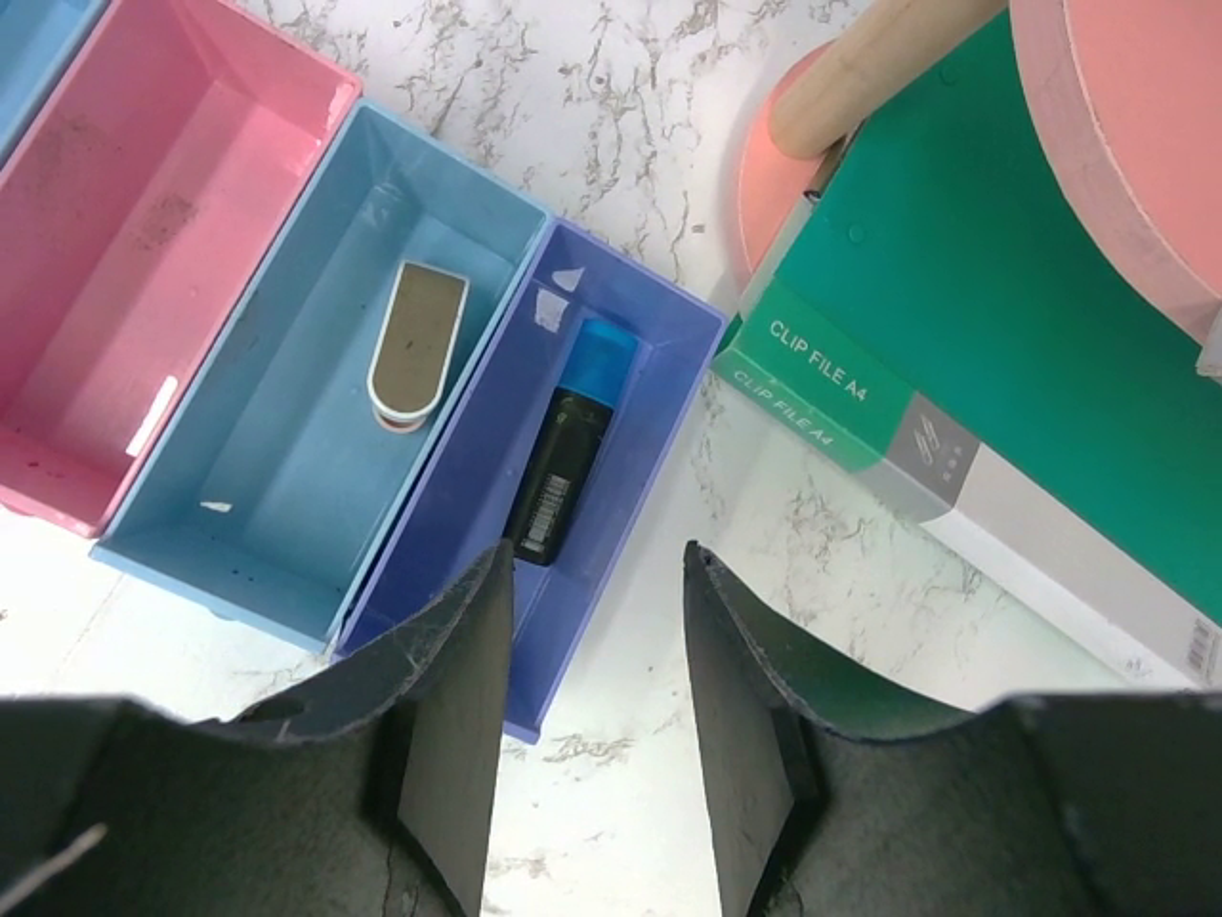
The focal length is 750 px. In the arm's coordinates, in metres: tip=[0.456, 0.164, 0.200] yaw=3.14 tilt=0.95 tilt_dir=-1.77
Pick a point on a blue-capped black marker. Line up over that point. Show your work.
Blue-capped black marker: pixel (587, 392)
Where the gripper would land: (494, 531)
Gap right in the picture ≈ 0.036 m
Gap up in the picture ≈ 0.058 m
Picture right, in the arm's axes = (cos(yaw), sin(yaw)) = (cos(3.14), sin(3.14)) = (-1.000, 0.002)
Picture up, in the arm's axes = (-sin(yaw), cos(yaw)) = (-0.002, -1.000)
Move = gap right × picture right + gap up × picture up = 0.036 × (-1.000, 0.002) + 0.058 × (-0.002, -1.000) = (-0.036, -0.058) m
Target = tip + move = (0.456, 0.164) + (-0.036, -0.058) = (0.420, 0.106) m
Distance to move = √((-0.036)² + (-0.058)²) = 0.068 m
Lined up before moving (within 0.02 m)? 0.068 ≥ 0.02, so no
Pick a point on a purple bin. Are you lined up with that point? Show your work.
Purple bin: pixel (455, 511)
Where the gripper would land: (494, 531)
Gap right in the picture ≈ -0.017 m
Gap up in the picture ≈ 0.009 m
Picture right, in the arm's axes = (cos(yaw), sin(yaw)) = (cos(3.14), sin(3.14)) = (-1.000, 0.002)
Picture up, in the arm's axes = (-sin(yaw), cos(yaw)) = (-0.002, -1.000)
Move = gap right × picture right + gap up × picture up = -0.017 × (-1.000, 0.002) + 0.009 × (-0.002, -1.000) = (0.017, -0.009) m
Target = tip + move = (0.456, 0.164) + (0.017, -0.009) = (0.473, 0.155) m
Distance to move = √(0.017² + (-0.009)²) = 0.019 m
Lined up (within 0.02 m)? 0.019 < 0.02, so yes
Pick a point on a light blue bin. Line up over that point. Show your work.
Light blue bin: pixel (260, 507)
Where the gripper would land: (494, 531)
Gap right in the picture ≈ -0.094 m
Gap up in the picture ≈ 0.012 m
Picture right, in the arm's axes = (cos(yaw), sin(yaw)) = (cos(3.14), sin(3.14)) = (-1.000, 0.002)
Picture up, in the arm's axes = (-sin(yaw), cos(yaw)) = (-0.002, -1.000)
Move = gap right × picture right + gap up × picture up = -0.094 × (-1.000, 0.002) + 0.012 × (-0.002, -1.000) = (0.094, -0.012) m
Target = tip + move = (0.456, 0.164) + (0.094, -0.012) = (0.550, 0.152) m
Distance to move = √(0.094² + (-0.012)²) = 0.095 m
Lined up before moving (within 0.02 m)? 0.095 ≥ 0.02, so no
